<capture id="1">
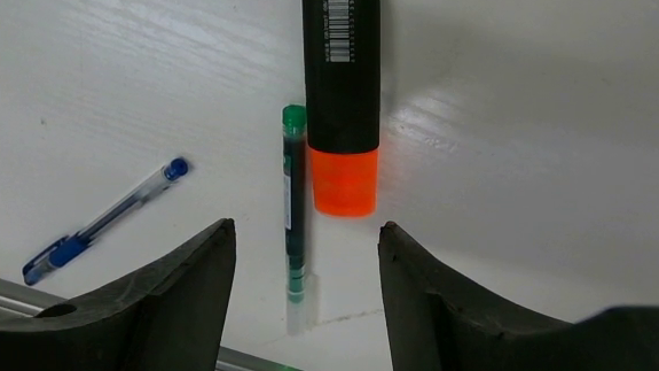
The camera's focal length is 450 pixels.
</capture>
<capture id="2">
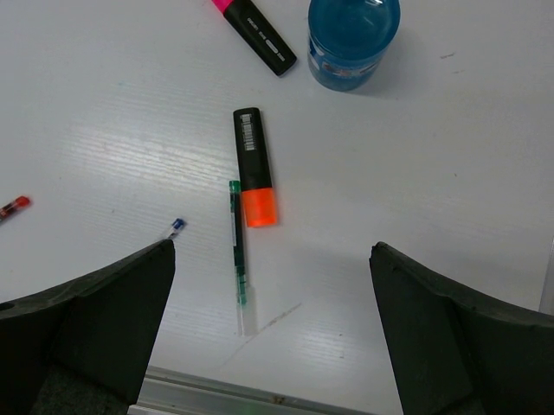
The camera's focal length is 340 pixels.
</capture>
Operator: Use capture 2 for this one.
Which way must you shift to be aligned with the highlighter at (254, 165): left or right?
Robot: Left
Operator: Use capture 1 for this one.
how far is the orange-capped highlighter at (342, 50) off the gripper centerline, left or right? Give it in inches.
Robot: Right 0.5 inches
